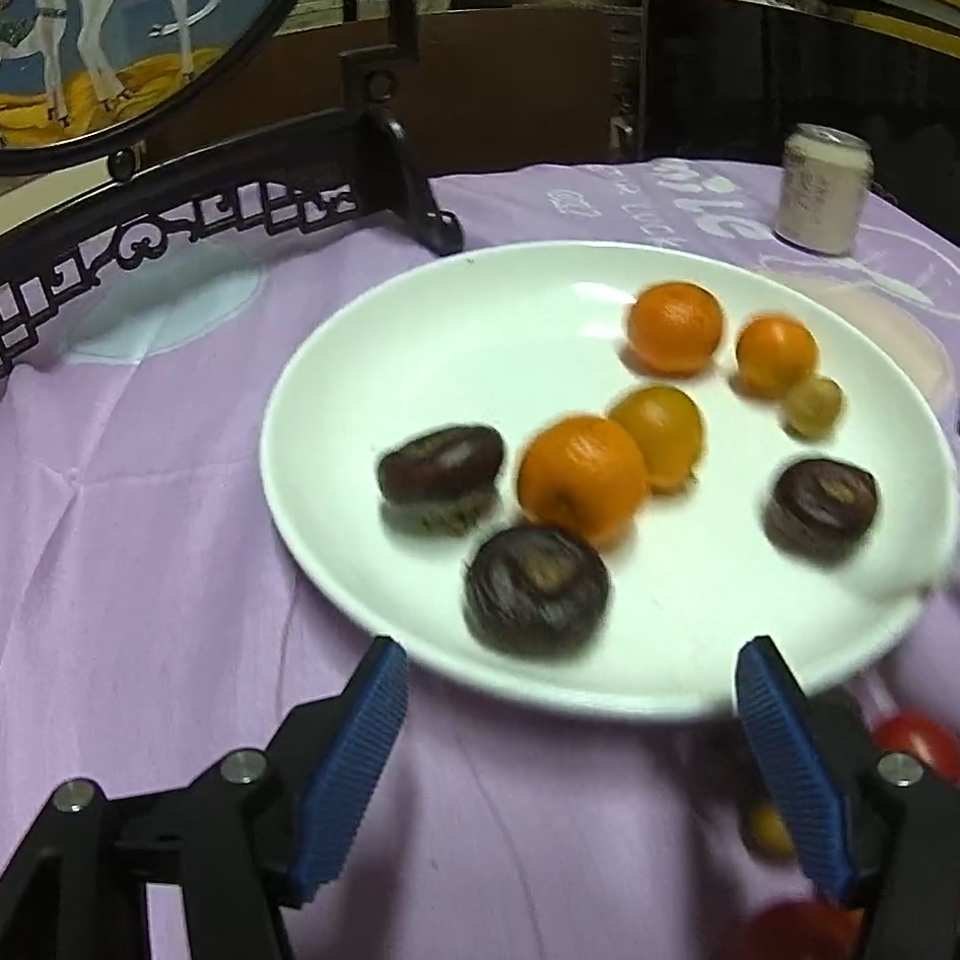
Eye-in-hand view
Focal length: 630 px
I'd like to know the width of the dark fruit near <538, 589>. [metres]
Around 0.039 metres across.
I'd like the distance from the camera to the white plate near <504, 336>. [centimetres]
Estimated at 28.8 centimetres.
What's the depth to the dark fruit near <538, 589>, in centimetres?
That's 16.3 centimetres.
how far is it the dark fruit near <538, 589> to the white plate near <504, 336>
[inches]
Approximately 6.3 inches.
